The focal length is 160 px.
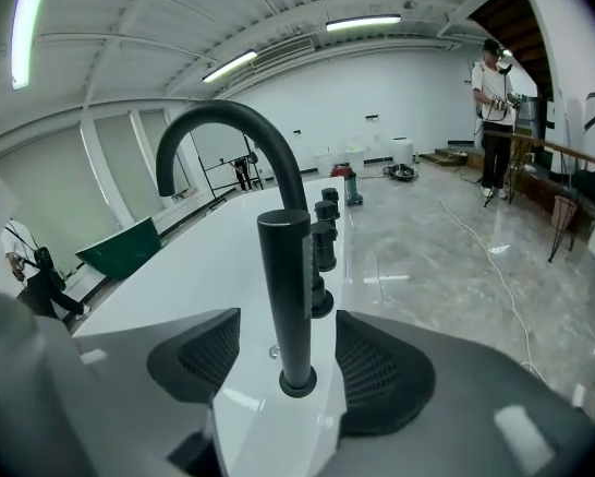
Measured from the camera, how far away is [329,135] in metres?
3.673

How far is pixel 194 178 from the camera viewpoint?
362.9cm

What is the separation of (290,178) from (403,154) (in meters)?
3.970

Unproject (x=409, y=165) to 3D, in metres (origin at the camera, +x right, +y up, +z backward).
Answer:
(2.437, 1.551, -3.029)

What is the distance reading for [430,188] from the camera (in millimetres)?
1905

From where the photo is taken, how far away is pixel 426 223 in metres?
1.324

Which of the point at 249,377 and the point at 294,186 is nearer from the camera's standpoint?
the point at 294,186

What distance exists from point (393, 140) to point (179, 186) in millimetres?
5137

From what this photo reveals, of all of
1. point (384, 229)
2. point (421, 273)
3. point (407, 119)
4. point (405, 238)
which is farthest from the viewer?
point (407, 119)

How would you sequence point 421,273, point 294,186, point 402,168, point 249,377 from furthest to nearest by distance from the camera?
1. point 402,168
2. point 421,273
3. point 249,377
4. point 294,186

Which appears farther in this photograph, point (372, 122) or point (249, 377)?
point (372, 122)

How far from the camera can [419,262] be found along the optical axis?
0.995m

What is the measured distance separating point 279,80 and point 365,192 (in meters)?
3.617

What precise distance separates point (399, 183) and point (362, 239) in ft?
5.199

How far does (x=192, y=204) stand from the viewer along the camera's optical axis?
11.801ft

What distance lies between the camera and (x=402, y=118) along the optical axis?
9.767ft

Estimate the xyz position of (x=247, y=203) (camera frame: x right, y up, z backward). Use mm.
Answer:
(-352, 247, -1126)

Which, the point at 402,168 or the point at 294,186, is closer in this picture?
the point at 294,186

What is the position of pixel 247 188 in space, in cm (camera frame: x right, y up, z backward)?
(-127.8, 129.4, -403.7)

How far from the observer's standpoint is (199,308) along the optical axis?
718mm

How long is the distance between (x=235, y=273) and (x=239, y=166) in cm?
344.5

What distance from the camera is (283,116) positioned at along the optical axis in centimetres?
360.8

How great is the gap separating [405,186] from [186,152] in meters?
4.739
